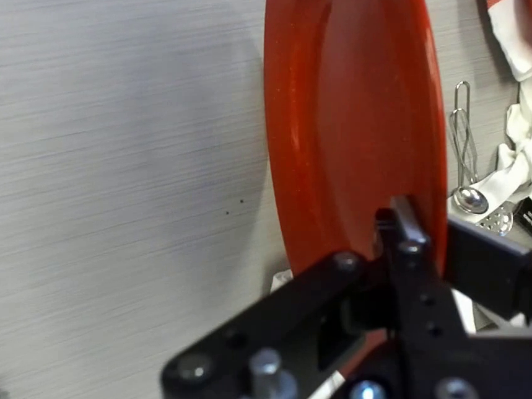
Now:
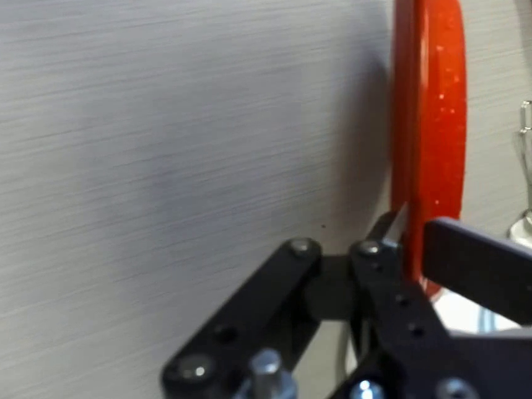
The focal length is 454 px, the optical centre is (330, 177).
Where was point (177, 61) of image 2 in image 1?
[88, 40]
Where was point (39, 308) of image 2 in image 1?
out of view
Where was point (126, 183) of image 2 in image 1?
[41, 157]
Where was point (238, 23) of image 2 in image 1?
[151, 1]
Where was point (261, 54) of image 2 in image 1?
[176, 33]
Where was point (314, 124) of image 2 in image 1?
[233, 103]
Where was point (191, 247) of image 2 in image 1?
[110, 217]
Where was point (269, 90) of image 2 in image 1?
[186, 68]
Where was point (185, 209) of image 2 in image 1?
[103, 182]
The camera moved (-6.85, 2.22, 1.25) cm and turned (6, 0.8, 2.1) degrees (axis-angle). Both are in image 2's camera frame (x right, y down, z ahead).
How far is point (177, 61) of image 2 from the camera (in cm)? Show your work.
Match in image 1: (88, 40)
Lens distortion: small
Without the rotation = (88, 40) rotated by (-6, -0.8, -2.1) degrees = (82, 98)
Parallax in x = 82 - 177 = -95 px
Pixels from centre = 82 - 330 = -248 px
Depth = (focal length * move right - pixels from centre * move ahead) / parallax = (454 * (-6.85) - (-248) * 1.25) / (-95) = (-3109.9 - (-310)) / (-95) = -2799.9 / (-95) = 29.5 cm
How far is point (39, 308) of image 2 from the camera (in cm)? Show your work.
Match in image 1: out of view, so can't triangulate
Estimated depth ~ 28.7 cm
